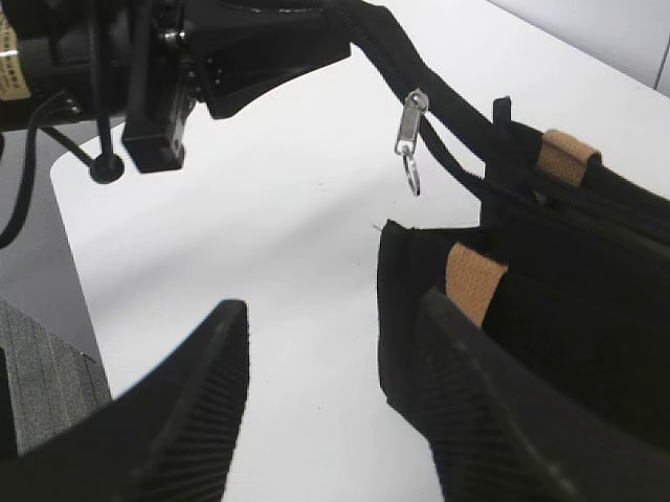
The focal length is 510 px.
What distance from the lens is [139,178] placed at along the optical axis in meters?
0.588

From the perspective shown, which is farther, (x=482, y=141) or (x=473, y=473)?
(x=482, y=141)

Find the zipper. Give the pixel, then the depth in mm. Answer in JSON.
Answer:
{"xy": [410, 131], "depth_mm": 241}

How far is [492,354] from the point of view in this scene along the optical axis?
3.60 inches

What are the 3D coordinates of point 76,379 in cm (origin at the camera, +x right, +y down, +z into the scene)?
(-68.5, 38.8, 136.3)

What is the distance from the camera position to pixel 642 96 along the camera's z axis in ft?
1.584

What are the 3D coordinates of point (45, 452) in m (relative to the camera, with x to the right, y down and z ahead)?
(-0.036, 0.028, 0.065)

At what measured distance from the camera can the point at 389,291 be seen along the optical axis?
0.907 feet

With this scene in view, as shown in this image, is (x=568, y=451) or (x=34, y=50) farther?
(x=34, y=50)

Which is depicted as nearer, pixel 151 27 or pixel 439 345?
pixel 439 345

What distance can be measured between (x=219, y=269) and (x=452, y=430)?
411mm

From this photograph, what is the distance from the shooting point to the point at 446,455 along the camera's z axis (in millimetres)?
98

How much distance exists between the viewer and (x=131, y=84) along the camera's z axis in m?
0.211

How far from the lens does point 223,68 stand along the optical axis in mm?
243

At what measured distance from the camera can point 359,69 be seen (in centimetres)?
60.2

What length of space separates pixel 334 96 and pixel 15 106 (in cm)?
37.5

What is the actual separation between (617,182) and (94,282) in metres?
0.464

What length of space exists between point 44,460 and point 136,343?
42.5 cm
